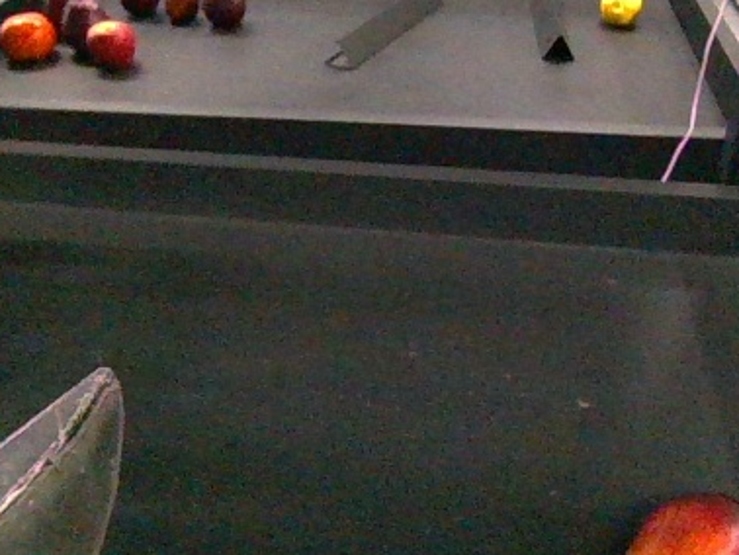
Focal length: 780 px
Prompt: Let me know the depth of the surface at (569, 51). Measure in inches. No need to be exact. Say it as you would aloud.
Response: forty-seven inches

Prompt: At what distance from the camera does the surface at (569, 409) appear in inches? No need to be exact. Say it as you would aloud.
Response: twenty-five inches

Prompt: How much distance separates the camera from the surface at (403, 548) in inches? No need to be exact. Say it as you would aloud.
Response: twenty-one inches

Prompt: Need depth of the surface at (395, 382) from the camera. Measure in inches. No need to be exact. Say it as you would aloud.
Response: twenty-six inches

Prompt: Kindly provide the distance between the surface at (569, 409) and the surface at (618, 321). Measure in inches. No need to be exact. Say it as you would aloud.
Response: five inches

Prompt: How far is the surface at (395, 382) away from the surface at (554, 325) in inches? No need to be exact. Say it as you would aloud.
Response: six inches

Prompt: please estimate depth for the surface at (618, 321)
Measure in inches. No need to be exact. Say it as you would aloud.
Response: twenty-eight inches

